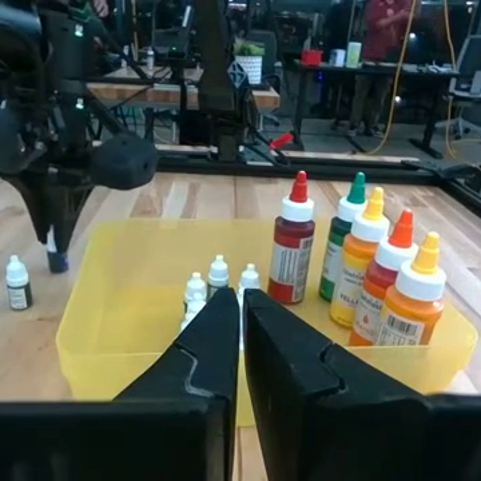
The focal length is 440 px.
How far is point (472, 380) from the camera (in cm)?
32.2
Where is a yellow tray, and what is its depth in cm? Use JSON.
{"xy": [118, 332], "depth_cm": 35.6}
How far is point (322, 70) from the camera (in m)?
4.05
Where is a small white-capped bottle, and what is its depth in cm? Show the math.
Position in the image: (19, 294)
Opposite edges: (13, 255), (22, 309)
Span in pixels = √((22 − 13)² + (309 − 255)²) = 55 px
Actual span ≈ 4.8 cm
Distance from the camera = focal length × actual span ÷ span in pixels = 440 × 4.8 ÷ 55 = 38.4 cm
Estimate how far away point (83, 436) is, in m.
0.04
